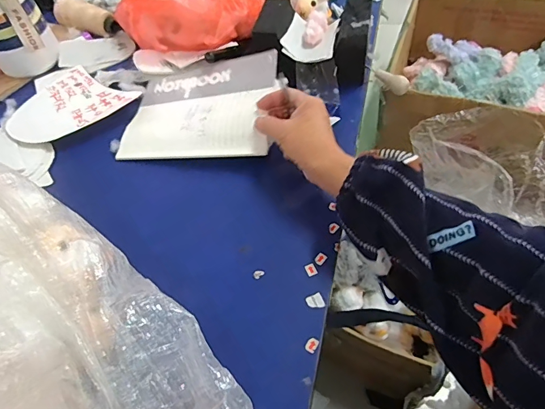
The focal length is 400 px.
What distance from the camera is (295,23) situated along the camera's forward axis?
1.875 feet

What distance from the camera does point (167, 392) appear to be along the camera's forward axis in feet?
1.048

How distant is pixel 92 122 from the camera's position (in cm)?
54.3

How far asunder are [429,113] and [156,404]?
0.849 metres

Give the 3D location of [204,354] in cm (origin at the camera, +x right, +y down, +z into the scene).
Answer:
(-5.2, 11.5, 31.4)

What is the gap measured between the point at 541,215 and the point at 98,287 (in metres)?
0.652

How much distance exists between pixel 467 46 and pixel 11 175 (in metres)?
1.178

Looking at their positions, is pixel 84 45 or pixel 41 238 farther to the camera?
pixel 84 45

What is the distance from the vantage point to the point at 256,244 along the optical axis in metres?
0.423

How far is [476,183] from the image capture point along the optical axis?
636mm

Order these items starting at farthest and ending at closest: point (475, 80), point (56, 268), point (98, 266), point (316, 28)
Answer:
point (475, 80)
point (316, 28)
point (98, 266)
point (56, 268)

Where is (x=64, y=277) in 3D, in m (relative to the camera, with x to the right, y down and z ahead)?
(-0.158, 0.055, 0.313)

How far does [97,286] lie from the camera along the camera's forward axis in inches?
13.10

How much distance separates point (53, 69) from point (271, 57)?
37.1 centimetres

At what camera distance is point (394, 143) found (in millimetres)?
1031

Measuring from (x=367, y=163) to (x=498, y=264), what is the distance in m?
0.131

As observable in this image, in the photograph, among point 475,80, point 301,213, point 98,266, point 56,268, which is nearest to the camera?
point 56,268

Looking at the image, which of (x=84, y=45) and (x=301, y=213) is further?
(x=84, y=45)

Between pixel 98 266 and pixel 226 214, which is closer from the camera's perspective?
pixel 98 266

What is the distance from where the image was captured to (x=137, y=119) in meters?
0.527

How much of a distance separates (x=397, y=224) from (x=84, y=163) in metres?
0.393

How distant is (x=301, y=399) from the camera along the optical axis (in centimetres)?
33.8

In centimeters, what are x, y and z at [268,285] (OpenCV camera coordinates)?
(-0.3, 7.9, 40.1)
